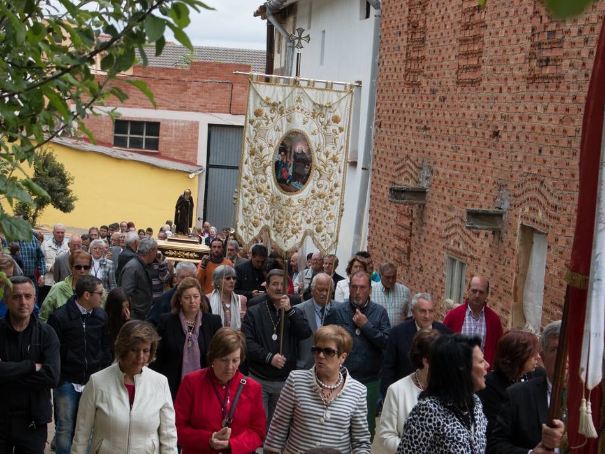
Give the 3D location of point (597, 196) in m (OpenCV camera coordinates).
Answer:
(1.45, -0.15, 5.22)

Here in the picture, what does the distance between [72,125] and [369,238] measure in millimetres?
14126

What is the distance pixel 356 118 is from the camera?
21.0 meters

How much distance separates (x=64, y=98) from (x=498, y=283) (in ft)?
26.8

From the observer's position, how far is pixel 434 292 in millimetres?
14663

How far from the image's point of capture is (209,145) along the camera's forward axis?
4873cm

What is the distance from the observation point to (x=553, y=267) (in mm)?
10013

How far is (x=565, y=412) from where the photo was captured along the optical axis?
5579mm

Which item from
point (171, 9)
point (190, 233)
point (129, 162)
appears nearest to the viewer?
point (171, 9)

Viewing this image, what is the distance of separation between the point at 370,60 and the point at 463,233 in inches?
273

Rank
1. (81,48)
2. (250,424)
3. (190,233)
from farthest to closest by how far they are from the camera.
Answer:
1. (190,233)
2. (250,424)
3. (81,48)

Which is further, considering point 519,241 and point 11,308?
point 519,241

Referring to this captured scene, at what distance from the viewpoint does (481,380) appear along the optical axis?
18.0ft

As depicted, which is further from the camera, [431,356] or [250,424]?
[250,424]

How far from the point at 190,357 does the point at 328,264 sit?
4507 millimetres

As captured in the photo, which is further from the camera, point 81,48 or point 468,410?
point 468,410

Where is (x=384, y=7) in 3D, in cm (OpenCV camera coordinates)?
(142, -378, 1837)

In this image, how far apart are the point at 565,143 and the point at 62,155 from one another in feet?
117

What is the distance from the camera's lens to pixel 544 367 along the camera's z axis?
22.0 feet

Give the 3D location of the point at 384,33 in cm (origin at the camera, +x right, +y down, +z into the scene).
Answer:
(141, -331, 1822)

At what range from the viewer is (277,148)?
12.6m

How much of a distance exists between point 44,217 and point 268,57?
12660mm

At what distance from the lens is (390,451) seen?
22.2ft
